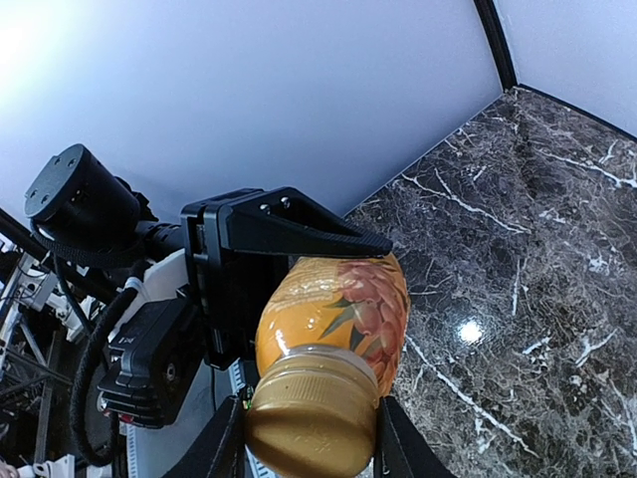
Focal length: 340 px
Need the farther of the surface at <194, 41> and the surface at <601, 269> from the camera. Answer: surface at <194, 41>
Could you work out the distance between the surface at <494, 162> and the surface at <410, 278> in cm? Answer: 26.5
How far into the scene is the surface at <222, 66>, counting from the camera in cm? Answer: 49.1
Estimate depth: the surface at <433, 417>. (in cm) Answer: 37.0
Estimate the distance that separates the surface at <601, 269> and the surface at <194, 41>. (in cm) Answer: 67.7
